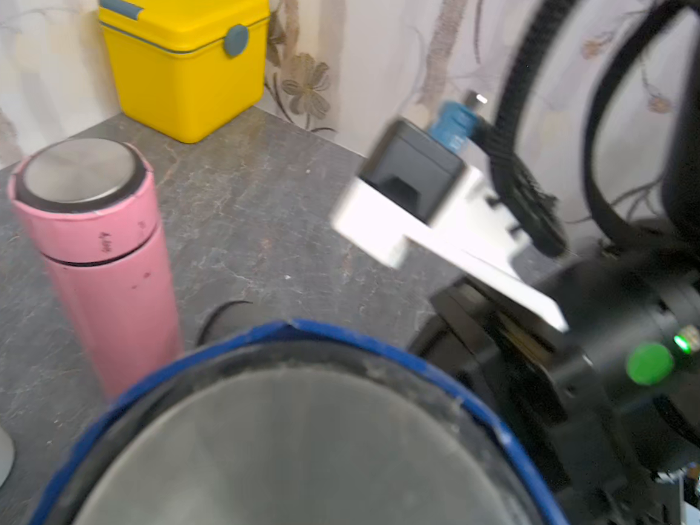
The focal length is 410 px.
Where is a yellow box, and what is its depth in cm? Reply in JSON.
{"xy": [184, 25], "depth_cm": 51.0}
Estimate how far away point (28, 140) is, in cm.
57.0
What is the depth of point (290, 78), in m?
0.731
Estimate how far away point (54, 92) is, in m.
0.579
